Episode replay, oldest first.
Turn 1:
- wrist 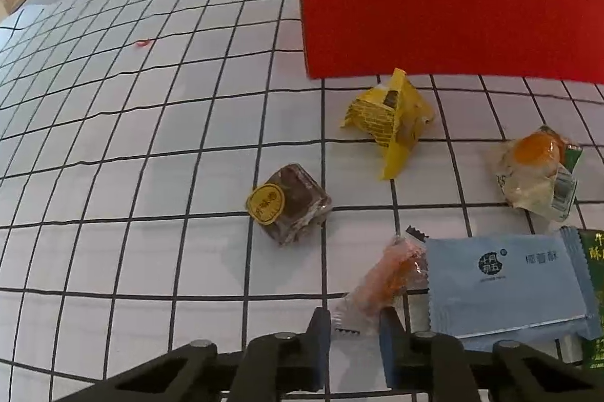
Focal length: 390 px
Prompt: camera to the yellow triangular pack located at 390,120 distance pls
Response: 19.1 cm

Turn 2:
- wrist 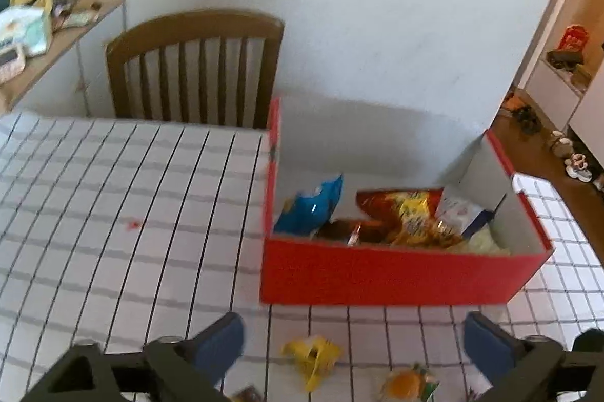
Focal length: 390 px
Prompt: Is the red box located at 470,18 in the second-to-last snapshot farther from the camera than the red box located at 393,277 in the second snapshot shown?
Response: nope

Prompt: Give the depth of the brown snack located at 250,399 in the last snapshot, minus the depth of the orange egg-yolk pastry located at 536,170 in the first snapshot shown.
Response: 9.2 cm

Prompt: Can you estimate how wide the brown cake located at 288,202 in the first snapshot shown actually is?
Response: 3.4 cm

